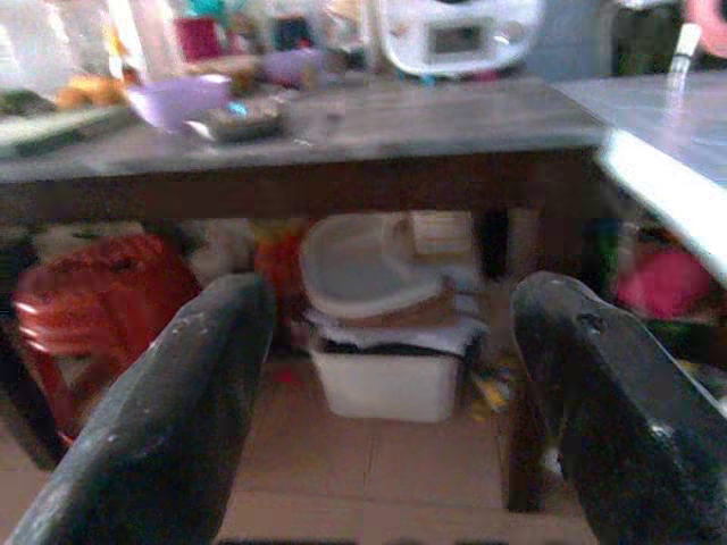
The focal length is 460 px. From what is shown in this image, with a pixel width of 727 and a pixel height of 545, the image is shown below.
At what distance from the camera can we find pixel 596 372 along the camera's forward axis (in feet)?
0.23

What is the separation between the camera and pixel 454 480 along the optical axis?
933 millimetres

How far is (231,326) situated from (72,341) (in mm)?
937

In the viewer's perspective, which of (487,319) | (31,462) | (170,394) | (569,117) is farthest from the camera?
(31,462)

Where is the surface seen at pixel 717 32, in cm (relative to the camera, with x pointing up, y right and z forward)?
(34.7, 51.2, 65.6)

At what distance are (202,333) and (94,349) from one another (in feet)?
3.05

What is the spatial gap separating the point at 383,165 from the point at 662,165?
26.9 cm

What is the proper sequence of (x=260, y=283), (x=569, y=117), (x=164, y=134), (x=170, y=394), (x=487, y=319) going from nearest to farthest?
(x=170, y=394), (x=260, y=283), (x=569, y=117), (x=164, y=134), (x=487, y=319)

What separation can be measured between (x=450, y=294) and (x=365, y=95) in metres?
0.45

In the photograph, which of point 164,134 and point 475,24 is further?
point 475,24

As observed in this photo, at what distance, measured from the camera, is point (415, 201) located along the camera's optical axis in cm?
55.0

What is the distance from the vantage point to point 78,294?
2.736ft

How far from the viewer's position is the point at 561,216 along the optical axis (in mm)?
534

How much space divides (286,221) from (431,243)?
1.146ft

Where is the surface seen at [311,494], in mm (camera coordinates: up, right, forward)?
(-447, -100, 935)

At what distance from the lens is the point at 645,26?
0.85m

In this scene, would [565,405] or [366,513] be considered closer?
[565,405]

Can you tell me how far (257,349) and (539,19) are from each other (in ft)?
2.96

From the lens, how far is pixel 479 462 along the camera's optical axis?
0.96 metres

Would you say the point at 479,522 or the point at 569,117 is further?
the point at 479,522

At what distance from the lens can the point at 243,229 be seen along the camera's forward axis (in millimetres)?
1129

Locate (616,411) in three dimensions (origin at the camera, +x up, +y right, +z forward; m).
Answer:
(-0.019, 0.036, 0.064)

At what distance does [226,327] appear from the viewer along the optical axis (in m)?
0.07
